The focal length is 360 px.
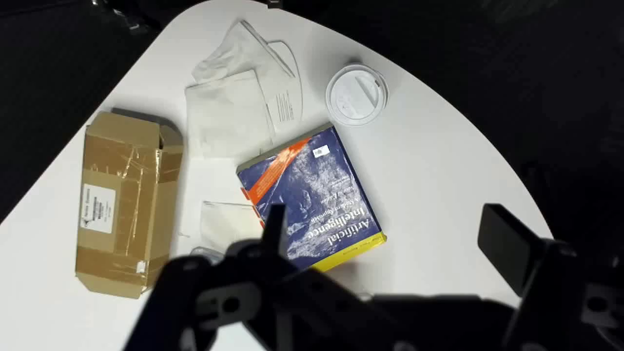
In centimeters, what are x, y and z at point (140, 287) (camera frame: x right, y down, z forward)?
(-30.1, 19.2, 62.0)

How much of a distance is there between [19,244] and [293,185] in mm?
505

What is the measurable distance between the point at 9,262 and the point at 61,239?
0.341 feet

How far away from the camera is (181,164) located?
624mm

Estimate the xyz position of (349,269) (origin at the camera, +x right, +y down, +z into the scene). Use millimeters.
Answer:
(72, 191, 735)

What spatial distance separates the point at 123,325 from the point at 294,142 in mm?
503

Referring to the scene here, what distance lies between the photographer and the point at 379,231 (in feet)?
2.201

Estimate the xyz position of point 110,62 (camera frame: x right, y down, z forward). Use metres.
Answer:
(-0.731, -0.411, 1.283)

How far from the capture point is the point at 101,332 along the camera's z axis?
0.711 m

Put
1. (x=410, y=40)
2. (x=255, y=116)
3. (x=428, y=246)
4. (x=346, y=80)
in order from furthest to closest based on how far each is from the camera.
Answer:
1. (x=410, y=40)
2. (x=428, y=246)
3. (x=255, y=116)
4. (x=346, y=80)

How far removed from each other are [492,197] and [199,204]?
578 mm

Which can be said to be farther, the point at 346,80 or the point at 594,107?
the point at 594,107

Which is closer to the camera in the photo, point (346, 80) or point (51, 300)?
point (346, 80)

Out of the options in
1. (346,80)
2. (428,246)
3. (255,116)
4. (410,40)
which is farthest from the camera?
(410,40)

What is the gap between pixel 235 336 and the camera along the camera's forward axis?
0.741m

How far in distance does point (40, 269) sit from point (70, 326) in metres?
0.131

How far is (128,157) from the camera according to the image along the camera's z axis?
55.3 centimetres

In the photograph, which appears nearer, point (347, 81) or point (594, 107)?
point (347, 81)

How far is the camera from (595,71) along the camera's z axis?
4.464 feet

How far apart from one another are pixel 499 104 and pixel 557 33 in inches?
12.48

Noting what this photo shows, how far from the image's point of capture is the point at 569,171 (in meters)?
1.471

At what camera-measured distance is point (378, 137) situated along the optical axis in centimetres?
66.5

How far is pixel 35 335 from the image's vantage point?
0.698 meters
